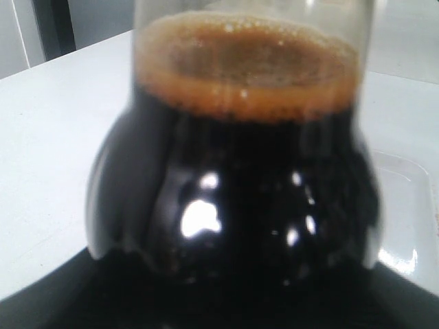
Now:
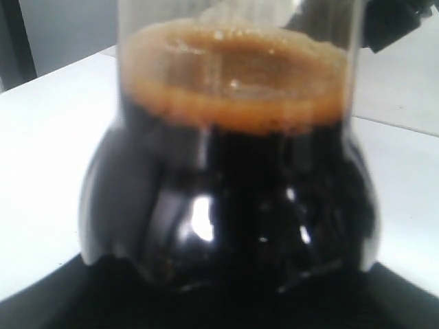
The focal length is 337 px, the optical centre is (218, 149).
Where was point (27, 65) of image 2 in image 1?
[66, 41]
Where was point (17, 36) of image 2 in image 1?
[61, 13]
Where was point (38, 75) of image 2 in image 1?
[76, 48]
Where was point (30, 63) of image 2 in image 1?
[71, 38]
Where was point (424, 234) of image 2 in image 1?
[414, 132]
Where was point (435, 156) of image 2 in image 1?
[427, 91]
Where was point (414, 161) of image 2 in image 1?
[409, 93]
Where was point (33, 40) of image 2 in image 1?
[74, 18]
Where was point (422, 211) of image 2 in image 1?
[413, 120]
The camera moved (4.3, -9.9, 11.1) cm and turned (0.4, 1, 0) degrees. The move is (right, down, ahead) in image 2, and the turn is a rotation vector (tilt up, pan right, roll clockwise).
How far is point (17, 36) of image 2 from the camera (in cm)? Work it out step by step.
Match in image 1: (61, 13)
Lens distortion: small
With the camera's turn undone = (61, 13) rotated by (-0.4, -1, 0) degrees = (54, 15)
Parallax in x = 54 - 17 = 37 px
Pixels from centre = 54 - 218 = -164 px
Depth = (focal length * move right - pixels from centre * move ahead) / parallax = (337 * 4.3 - (-164) * 11.1) / 37 = (1449.1 - (-1820.4)) / 37 = 3269.5 / 37 = 88.4 cm
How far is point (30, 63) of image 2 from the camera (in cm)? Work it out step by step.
Match in image 1: (71, 38)
Lens distortion: small
With the camera's turn undone = (71, 38) rotated by (-0.4, -1, 0) degrees = (64, 40)
Parallax in x = 64 - 30 = 34 px
Pixels from centre = 64 - 218 = -154 px
Depth = (focal length * move right - pixels from centre * move ahead) / parallax = (337 * 4.3 - (-154) * 11.1) / 34 = (1449.1 - (-1709.4)) / 34 = 3158.5 / 34 = 92.9 cm
